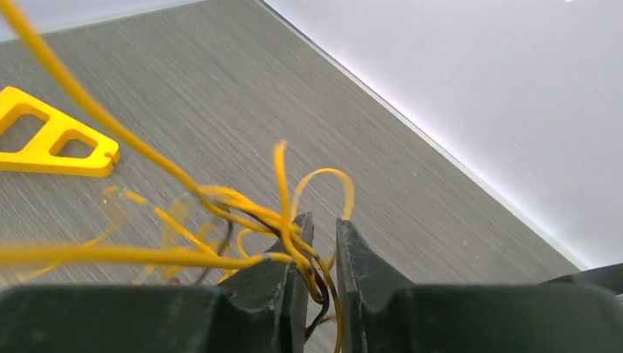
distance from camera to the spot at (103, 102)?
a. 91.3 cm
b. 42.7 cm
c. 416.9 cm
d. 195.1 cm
b.

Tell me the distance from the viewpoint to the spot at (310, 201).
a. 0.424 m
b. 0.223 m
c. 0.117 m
a.

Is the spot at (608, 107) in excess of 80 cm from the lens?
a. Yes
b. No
b.

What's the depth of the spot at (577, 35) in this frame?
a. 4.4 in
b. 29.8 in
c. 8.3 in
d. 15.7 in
d.

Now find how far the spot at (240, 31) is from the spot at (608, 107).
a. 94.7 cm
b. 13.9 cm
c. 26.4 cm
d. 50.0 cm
d.

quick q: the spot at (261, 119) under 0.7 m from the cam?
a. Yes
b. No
a.

